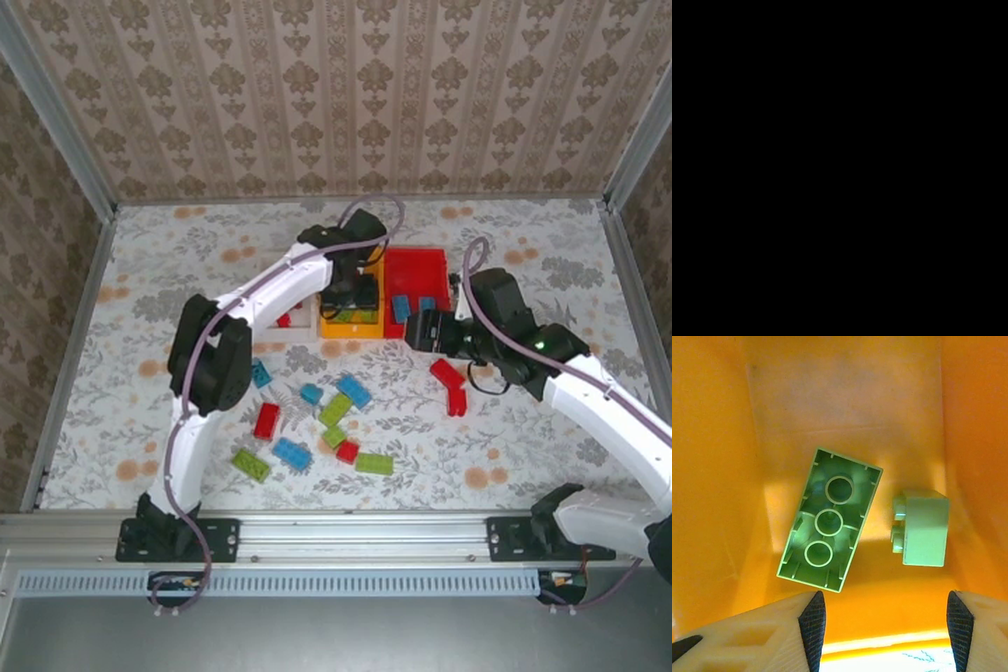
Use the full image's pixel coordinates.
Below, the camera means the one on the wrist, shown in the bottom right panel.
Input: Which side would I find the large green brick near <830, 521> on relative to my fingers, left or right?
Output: Left, that's it.
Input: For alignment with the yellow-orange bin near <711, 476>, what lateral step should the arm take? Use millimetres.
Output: 60 millimetres left, approximately.
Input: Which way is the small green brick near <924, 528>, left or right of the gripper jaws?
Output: Easy: right.
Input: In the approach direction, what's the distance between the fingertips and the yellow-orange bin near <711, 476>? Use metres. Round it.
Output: 0.02 metres forward.
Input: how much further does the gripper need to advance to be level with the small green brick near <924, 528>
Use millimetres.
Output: 36 millimetres from the fingertips.
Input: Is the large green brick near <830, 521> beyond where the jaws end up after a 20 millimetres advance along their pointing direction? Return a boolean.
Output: true
